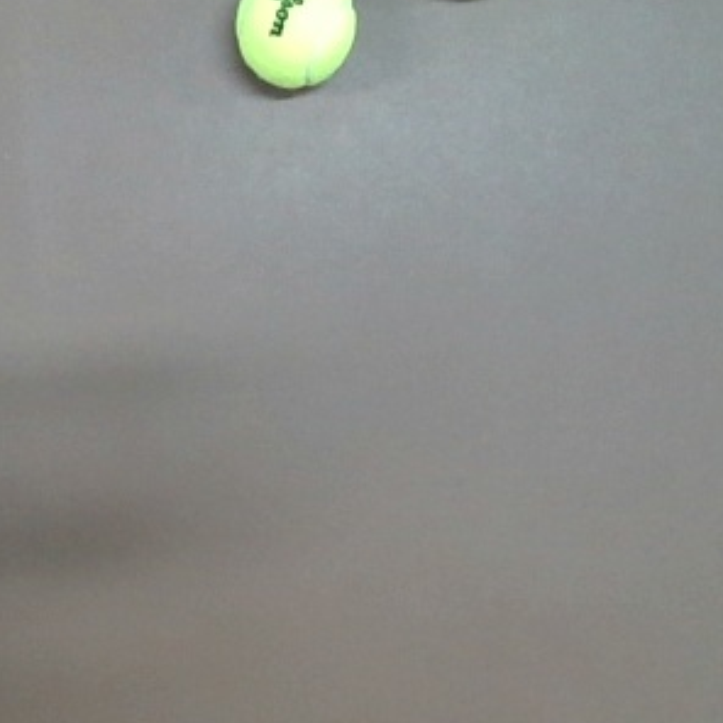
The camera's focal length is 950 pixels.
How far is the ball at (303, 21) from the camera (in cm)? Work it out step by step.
Physical span: about 6.7 cm
Edge pixels: (237, 39), (353, 9)
Span in the image = sqrt((353 - 237)^2 + (39 - 9)^2) = 120 px
Distance from the camera = focal length * physical span / span in the image = 950 * 6.7 / 120 = 53.0 cm
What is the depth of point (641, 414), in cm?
61.9
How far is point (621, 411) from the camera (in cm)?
61.9
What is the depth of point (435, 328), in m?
0.609
